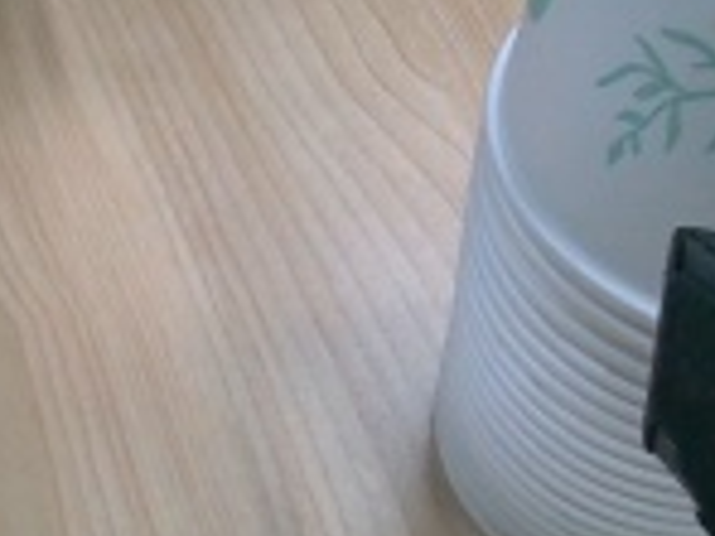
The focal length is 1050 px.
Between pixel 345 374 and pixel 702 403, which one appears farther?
pixel 345 374

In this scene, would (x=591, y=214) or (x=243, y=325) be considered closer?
(x=591, y=214)

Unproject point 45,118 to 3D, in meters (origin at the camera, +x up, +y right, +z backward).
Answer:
(0.040, -0.084, -0.272)

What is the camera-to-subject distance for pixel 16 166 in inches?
10.34

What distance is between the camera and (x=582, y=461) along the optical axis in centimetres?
16.9

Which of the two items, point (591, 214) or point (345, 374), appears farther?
point (345, 374)

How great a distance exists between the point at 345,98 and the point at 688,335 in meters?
0.192

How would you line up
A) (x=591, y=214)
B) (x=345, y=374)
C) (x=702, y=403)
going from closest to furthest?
(x=702, y=403), (x=591, y=214), (x=345, y=374)

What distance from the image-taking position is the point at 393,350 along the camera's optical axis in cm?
23.5

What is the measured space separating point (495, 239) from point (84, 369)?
114 millimetres

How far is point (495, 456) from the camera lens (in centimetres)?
18.8

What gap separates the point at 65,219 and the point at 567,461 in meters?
0.140

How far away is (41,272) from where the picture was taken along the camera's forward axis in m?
0.245

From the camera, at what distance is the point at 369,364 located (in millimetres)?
233

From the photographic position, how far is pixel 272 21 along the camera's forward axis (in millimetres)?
292

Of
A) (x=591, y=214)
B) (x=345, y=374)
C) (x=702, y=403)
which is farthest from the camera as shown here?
(x=345, y=374)

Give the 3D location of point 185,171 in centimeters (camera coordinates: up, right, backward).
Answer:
(2.4, -4.4, -26.2)

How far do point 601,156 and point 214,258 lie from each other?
0.136 meters

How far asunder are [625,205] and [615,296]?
0.014 m

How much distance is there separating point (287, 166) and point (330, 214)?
19 mm

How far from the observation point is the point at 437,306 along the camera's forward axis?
0.241 m

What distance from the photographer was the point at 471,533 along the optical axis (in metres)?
0.212

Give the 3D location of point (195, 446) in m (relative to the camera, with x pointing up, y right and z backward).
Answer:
(-0.038, -0.035, -0.221)
